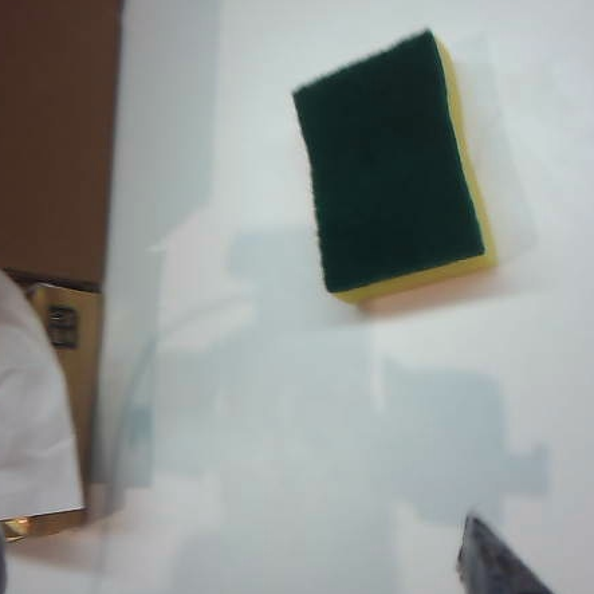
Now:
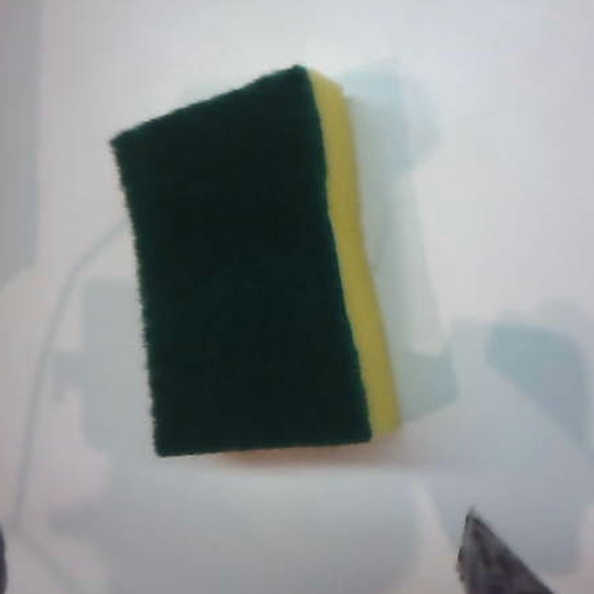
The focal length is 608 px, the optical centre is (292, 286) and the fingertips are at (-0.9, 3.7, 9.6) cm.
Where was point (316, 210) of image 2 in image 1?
[441, 114]
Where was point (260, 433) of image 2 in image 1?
[402, 263]
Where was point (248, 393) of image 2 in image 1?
[394, 237]
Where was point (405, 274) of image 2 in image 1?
[497, 167]
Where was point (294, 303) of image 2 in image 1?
[426, 175]
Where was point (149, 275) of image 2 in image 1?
[319, 175]
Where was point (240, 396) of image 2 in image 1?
[388, 240]
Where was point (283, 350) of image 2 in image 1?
[419, 205]
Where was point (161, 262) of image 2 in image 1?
[328, 165]
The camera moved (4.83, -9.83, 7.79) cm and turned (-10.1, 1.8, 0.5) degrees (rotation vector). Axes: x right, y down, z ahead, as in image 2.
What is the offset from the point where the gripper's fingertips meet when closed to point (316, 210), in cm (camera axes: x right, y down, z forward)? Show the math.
In image 1: (441, 114)
Lens distortion: small
With the camera's turn undone = (441, 114) rotated by (10.1, -1.8, -0.5) degrees = (428, -9)
Parallax in y = -9 - 210 = -219 px
Pixels from centre = -9 - 286 = -295 px
Depth = (focal length * move down - pixels from centre * move ahead) / parallax = (608 * (-9.83) - (-295) * 7.79) / (-219) = (-5976.64 - (-2298.05)) / (-219) = -3678.59 / (-219) = 16.8 cm
Right of the camera = (x - centre x) * depth / focal length = (316 - 292) * 16.8 / 608 = 0.7 cm
Down from the camera = (y - centre y) * depth / focal length = (210 - 286) * 16.8 / 608 = -2.1 cm
Offset = (right, down, depth) - fingertips = (0.7, -2.1, 16.8) - (-0.9, 3.7, 9.6) = (1.6, -5.8, 7.2) cm
Between the fingers? no
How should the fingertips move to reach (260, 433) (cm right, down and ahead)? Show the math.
In image 1: (402, 263)
Lens distortion: small
With the camera's turn undone = (402, 263) rotated by (10.1, -1.8, -0.5) degrees = (384, 153)
Parallax in y = 153 - 433 = -280 px
Pixels from centre = 153 - 286 = -133 px
Depth = (focal length * move down - pixels from centre * move ahead) / parallax = (608 * (-9.83) - (-133) * 7.79) / (-280) = (-5976.64 - (-1036.07)) / (-280) = -4940.57 / (-280) = 17.6 cm
Right of the camera = (x - centre x) * depth / focal length = (260 - 292) * 17.6 / 608 = -0.9 cm
Down from the camera = (y - centre y) * depth / focal length = (433 - 286) * 17.6 / 608 = 4.3 cm
Offset = (right, down, depth) - fingertips = (-0.9, 4.3, 17.6) - (-0.9, 3.7, 9.6) = (0.0, 0.6, 8.0) cm
Between the fingers? no
